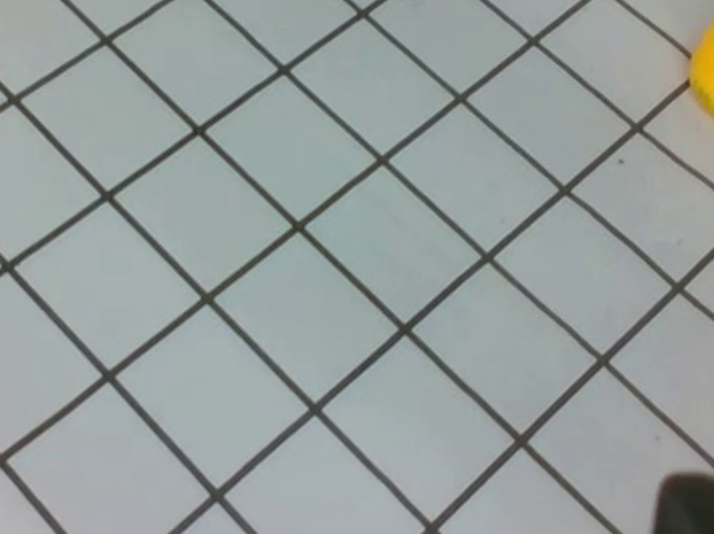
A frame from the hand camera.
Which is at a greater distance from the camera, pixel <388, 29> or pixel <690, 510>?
Pixel <388, 29>.
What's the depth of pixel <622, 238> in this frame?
Approx. 43.0 centimetres.
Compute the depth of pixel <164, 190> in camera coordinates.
Approx. 40.4 centimetres.
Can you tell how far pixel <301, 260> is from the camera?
Approx. 40.2 centimetres.
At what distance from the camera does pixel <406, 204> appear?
Approx. 41.9 centimetres.
